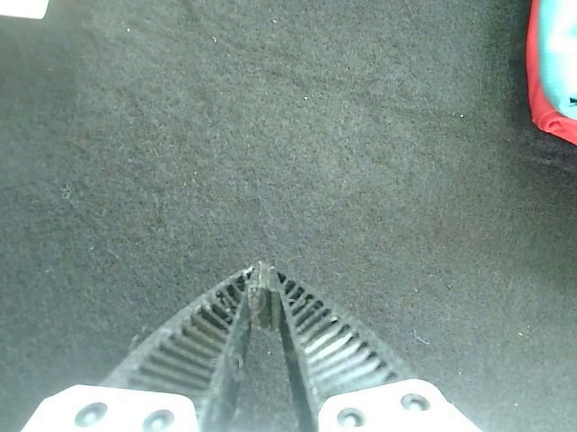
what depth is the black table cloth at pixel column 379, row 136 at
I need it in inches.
6.8 in
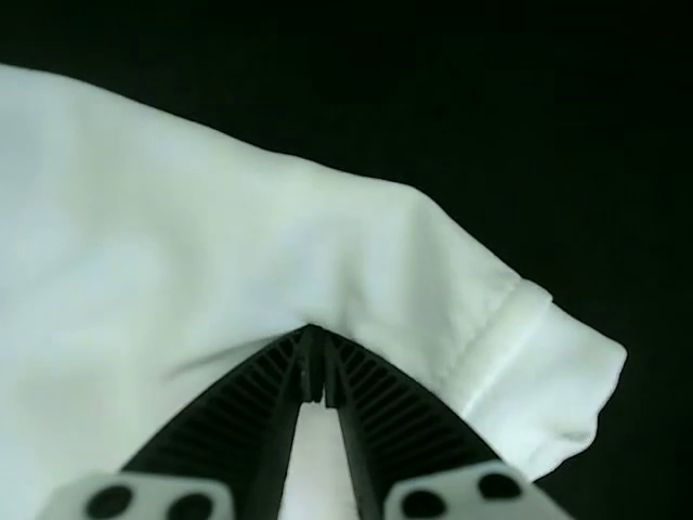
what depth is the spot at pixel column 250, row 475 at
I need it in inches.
3.5 in
